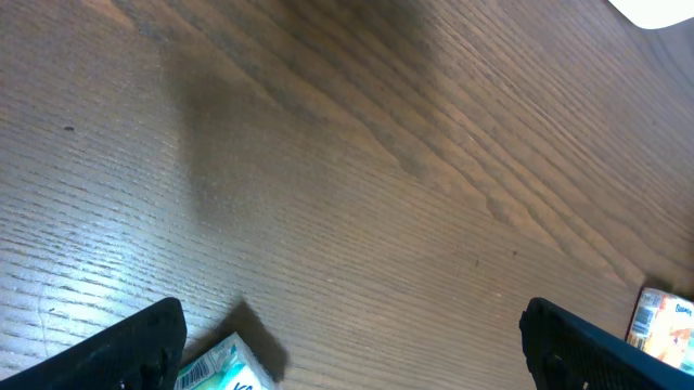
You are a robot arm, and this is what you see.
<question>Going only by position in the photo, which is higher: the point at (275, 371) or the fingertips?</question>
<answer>the fingertips</answer>
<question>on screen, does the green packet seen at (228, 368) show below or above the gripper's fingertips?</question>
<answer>below</answer>
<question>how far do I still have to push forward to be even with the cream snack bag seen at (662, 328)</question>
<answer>18 cm</answer>
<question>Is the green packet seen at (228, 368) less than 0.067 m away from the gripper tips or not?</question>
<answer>no</answer>
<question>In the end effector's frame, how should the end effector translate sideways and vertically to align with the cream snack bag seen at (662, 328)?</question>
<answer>30 cm to the right, 19 cm down</answer>
